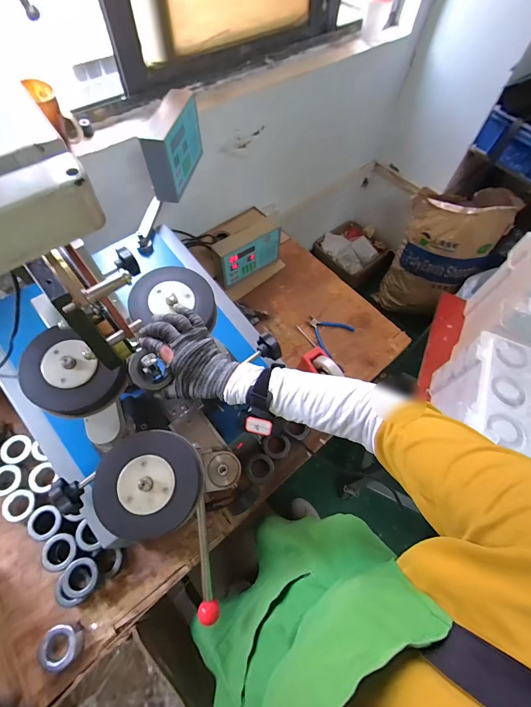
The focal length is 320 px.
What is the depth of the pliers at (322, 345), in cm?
101.7
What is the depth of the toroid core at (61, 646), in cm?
63.2
